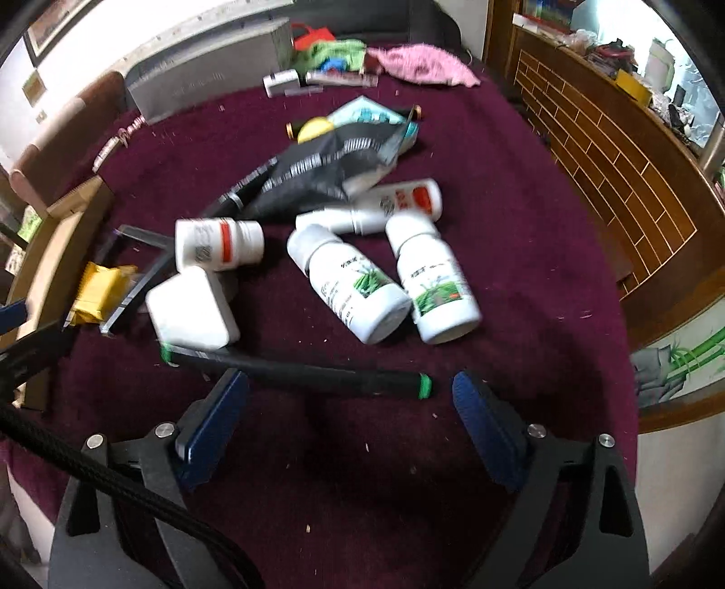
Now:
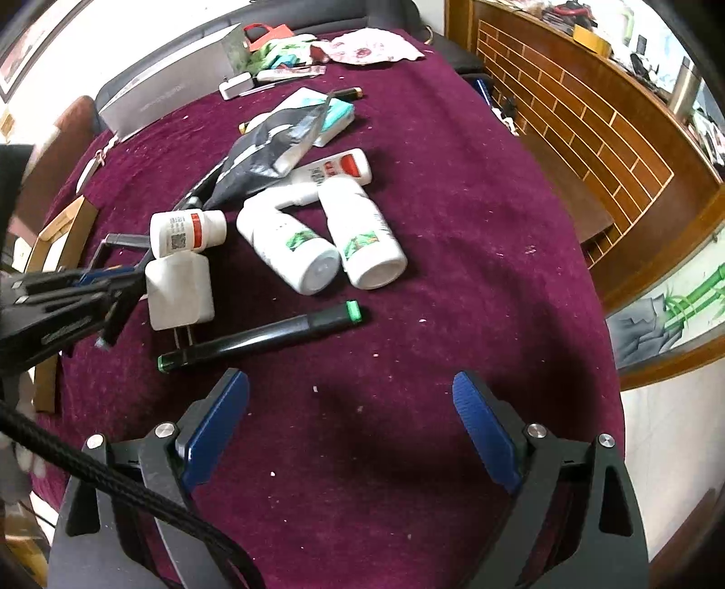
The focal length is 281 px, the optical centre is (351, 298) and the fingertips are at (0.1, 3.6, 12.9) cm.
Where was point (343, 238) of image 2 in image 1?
[419, 287]
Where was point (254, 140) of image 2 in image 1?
[319, 151]
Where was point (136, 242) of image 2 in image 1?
[153, 240]
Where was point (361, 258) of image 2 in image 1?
[440, 315]
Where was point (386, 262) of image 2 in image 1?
[465, 322]
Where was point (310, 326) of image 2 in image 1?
[373, 387]
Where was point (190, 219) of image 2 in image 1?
[218, 230]
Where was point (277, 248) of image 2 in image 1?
[343, 288]
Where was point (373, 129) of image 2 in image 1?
[434, 157]
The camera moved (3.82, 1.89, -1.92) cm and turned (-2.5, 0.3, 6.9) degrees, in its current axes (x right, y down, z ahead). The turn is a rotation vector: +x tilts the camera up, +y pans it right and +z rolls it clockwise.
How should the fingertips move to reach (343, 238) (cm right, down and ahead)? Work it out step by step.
In image 1: (419, 287)
Lens distortion: small
With the camera's turn undone = (419, 287) rotated by (2.5, -0.3, -6.9) degrees = (415, 267)
Shift in x = 415 − 343 = 72 px
Pixels from centre = 415 − 351 = 64 px
Depth = (focal length × move right − pixels from centre × move ahead) / shift = (281 × 3.82 − 64 × (-1.92)) / 72 = (1073.42 − (-122.88)) / 72 = 1196.3 / 72 = 16.6 cm
Right of the camera = (x − centre x) × depth / focal length = (343 − 351) × 16.6 / 281 = -0.5 cm
Down from the camera = (y − centre y) × depth / focal length = (238 − 298) × 16.6 / 281 = -3.5 cm
Offset = (right, down, depth) − fingertips = (-0.5, -3.5, 16.6) − (0.1, 3.6, 12.9) = (-0.6, -7.1, 3.7) cm
Would closing now pinch that exact spot? no
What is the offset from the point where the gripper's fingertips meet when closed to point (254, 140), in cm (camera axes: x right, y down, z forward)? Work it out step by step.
In image 1: (319, 151)
Lens distortion: too large to triangulate
Depth by eye ≈ 17.2 cm
Right of the camera ≈ -7.0 cm
Down from the camera ≈ -11.6 cm
Offset = (right, down, depth) − fingertips = (-7.0, -11.6, 17.2) − (0.1, 3.6, 12.9) = (-7.1, -15.2, 4.3) cm
Would closing now pinch that exact spot? no
